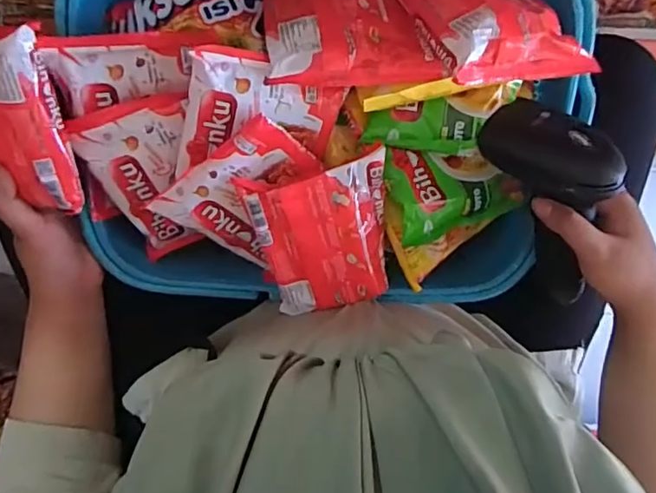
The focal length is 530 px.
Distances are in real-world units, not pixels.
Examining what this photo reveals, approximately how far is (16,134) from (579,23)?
0.40 meters

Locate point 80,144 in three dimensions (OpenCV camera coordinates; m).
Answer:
(-0.174, -0.072, 0.368)

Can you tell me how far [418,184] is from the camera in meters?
0.40

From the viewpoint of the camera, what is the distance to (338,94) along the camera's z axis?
0.37 meters

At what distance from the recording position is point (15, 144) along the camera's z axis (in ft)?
1.16

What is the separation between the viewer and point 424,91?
1.205 ft

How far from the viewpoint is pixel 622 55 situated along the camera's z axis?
0.51 m

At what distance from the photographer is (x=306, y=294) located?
42.5cm

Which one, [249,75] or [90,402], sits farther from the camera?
[90,402]

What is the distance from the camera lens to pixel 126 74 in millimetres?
357

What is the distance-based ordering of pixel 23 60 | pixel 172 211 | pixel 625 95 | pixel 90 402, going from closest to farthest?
pixel 23 60, pixel 172 211, pixel 90 402, pixel 625 95

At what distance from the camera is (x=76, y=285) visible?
429 mm

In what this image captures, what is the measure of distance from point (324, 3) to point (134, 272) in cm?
26.2

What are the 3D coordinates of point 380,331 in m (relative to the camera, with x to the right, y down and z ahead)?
(0.040, 0.064, 0.411)

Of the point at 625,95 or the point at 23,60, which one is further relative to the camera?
the point at 625,95

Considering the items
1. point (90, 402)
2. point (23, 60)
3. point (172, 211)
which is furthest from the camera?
point (90, 402)

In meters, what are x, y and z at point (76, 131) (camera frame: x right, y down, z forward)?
(-0.175, -0.080, 0.364)

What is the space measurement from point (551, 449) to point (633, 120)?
396mm

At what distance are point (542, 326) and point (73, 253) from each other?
457 millimetres

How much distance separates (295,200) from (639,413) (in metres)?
0.29

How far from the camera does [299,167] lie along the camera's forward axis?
38.5 centimetres

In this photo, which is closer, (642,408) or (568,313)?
(642,408)

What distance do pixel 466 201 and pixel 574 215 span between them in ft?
0.26
